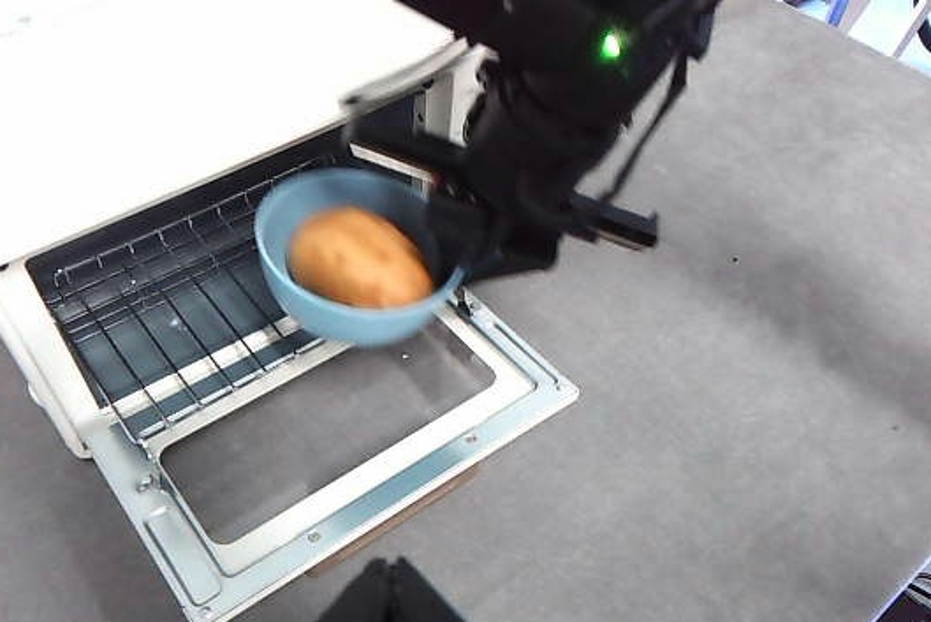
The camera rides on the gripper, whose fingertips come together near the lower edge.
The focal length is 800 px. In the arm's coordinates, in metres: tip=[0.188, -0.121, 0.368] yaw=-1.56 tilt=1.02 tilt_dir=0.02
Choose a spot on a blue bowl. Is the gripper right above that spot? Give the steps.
Blue bowl: pixel (310, 192)
Where the gripper would land: below the picture
Gap right in the picture ≈ -0.053 m
Gap up in the picture ≈ 0.374 m
Picture right, in the arm's axes = (cos(yaw), sin(yaw)) = (cos(-1.56), sin(-1.56)) = (0.011, -1.000)
Picture up, in the arm's axes = (-sin(yaw), cos(yaw)) = (1.000, 0.011)
Move = gap right × picture right + gap up × picture up = -0.053 × (0.011, -1.000) + 0.374 × (1.000, 0.011) = (0.373, 0.057) m
New position = tip + move = (0.188, -0.121) + (0.373, 0.057) = (0.561, -0.064) m
Length of the move = √(0.373² + 0.057²) = 0.377 m
Lined up (within 0.02 m)? 0.377 ≥ 0.02, so no
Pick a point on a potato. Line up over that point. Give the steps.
Potato: pixel (349, 254)
Where the gripper would land: below the picture
Gap right in the picture ≈ -0.028 m
Gap up in the picture ≈ 0.312 m
Picture right, in the arm's axes = (cos(yaw), sin(yaw)) = (cos(-1.56), sin(-1.56)) = (0.011, -1.000)
Picture up, in the arm's axes = (-sin(yaw), cos(yaw)) = (1.000, 0.011)
Move = gap right × picture right + gap up × picture up = -0.028 × (0.011, -1.000) + 0.312 × (1.000, 0.011) = (0.312, 0.031) m
New position = tip + move = (0.188, -0.121) + (0.312, 0.031) = (0.500, -0.090) m
Length of the move = √(0.312² + 0.031²) = 0.314 m
Lined up to begin with (within 0.02 m)? 0.314 ≥ 0.02, so no
